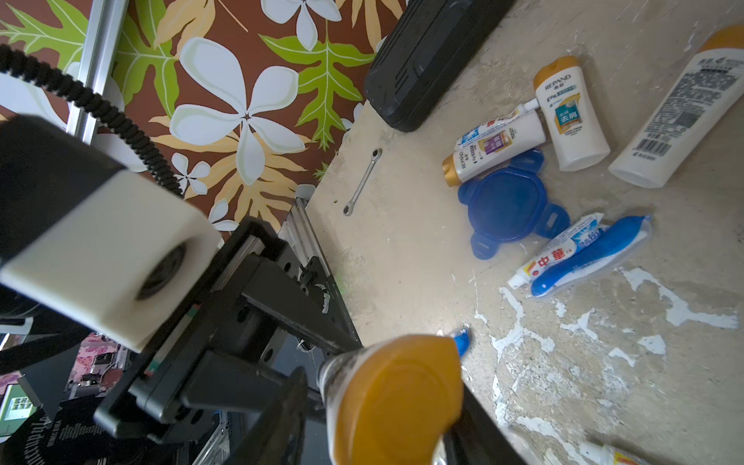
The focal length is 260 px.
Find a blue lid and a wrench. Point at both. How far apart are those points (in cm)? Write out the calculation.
Blue lid: pixel (510, 210), depth: about 30.5 cm
Wrench: pixel (378, 150), depth: about 50.2 cm
Offset in the image plane: about 19.1 cm
Depth offset = 50.2 - 30.5 = 19.7 cm
Straight-line distance = sqrt(offset in the image plane^2 + depth offset^2) = sqrt(19.1^2 + 19.7^2) = 27.4 cm
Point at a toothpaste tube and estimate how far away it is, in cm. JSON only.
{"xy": [585, 231], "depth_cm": 24.5}
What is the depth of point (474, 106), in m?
0.375
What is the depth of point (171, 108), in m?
0.483
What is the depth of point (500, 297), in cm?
29.7
